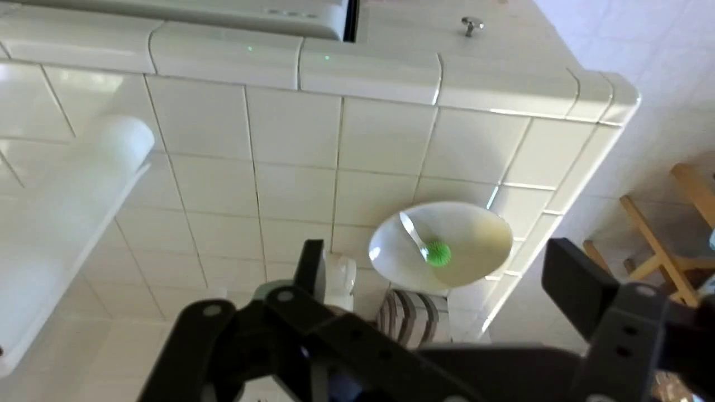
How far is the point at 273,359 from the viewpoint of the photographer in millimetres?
115

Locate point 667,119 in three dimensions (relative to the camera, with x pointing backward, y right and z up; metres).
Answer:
(-1.634, 1.222, 0.334)

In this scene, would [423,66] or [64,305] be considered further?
[64,305]

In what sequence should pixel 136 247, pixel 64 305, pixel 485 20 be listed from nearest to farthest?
pixel 485 20, pixel 136 247, pixel 64 305

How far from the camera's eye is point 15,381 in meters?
0.77

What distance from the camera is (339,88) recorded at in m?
0.46

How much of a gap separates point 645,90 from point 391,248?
1.46 m

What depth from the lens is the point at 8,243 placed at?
34.1 centimetres

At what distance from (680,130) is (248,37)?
1.89m

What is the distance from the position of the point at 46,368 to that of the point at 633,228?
7.829ft

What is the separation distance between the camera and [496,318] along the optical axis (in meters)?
2.62

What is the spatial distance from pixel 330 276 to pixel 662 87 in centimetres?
157.5

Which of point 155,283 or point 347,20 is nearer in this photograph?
point 347,20

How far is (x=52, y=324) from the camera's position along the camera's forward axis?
847 millimetres

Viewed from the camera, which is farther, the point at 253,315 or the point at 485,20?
the point at 485,20

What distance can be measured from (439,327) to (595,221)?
1.69 m

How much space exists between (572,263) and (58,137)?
0.60 meters

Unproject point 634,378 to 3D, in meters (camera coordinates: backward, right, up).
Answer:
(-0.076, 0.051, -0.032)

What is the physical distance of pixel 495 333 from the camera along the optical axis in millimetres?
2750

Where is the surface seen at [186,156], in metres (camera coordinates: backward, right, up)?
(-0.535, -0.227, 0.061)

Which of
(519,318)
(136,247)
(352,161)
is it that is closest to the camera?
(352,161)

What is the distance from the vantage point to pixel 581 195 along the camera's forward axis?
1.93m

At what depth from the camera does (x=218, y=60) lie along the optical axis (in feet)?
1.43
